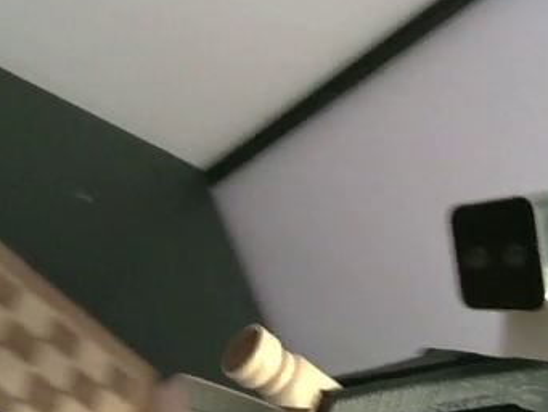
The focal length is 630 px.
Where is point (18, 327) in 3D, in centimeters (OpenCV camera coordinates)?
(-18.3, 8.7, 44.2)

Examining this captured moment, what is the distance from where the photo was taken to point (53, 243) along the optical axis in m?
0.569

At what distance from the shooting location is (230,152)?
1.018 metres

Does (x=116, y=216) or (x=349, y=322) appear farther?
(x=349, y=322)

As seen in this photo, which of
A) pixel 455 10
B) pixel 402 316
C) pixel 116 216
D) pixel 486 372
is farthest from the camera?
pixel 455 10

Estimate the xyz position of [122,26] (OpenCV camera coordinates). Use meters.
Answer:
(-0.173, -0.204, 0.729)

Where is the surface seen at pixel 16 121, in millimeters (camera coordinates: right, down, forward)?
(-258, -84, 631)

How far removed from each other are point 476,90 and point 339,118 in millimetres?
200

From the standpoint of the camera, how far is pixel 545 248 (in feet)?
0.706

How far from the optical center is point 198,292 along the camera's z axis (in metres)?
0.745

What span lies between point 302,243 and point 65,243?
0.427 meters

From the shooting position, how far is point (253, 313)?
0.838 m

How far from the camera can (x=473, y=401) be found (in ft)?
0.597

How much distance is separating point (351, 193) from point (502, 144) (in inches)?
8.47

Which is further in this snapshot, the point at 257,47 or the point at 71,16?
the point at 257,47

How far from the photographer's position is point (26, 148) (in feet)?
2.036

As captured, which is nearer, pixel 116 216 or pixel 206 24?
pixel 116 216

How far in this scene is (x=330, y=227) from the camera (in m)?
0.924

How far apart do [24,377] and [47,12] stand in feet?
1.361

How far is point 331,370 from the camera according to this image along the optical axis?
0.862 metres

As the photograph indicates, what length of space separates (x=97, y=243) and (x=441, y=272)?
44.8cm

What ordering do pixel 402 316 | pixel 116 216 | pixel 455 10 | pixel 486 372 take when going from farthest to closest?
pixel 455 10 > pixel 402 316 > pixel 116 216 > pixel 486 372

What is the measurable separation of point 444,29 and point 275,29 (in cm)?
25.8
